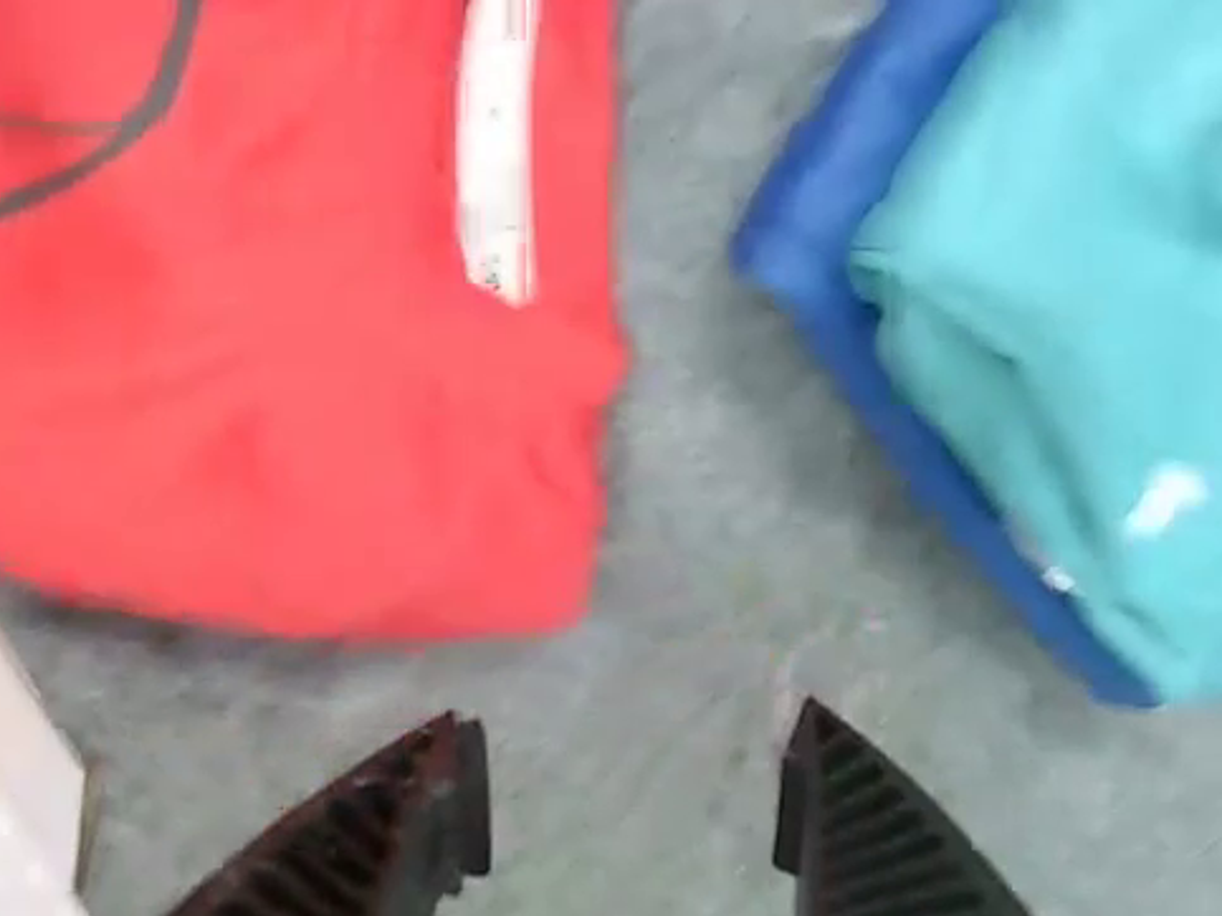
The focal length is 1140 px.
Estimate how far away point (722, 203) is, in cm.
23.3
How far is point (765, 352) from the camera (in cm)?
24.8
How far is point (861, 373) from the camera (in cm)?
22.5
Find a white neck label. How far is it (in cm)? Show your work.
Position in the image: (494, 150)
Edges: (455, 151), (528, 153)
Span in the image = √((528 − 455)² + (153 − 151)²) = 73 px
Physical span ≈ 1.4 cm
Depth = focal length × physical span ÷ span in the image = 1140 × 1.4 ÷ 73 = 21.9 cm
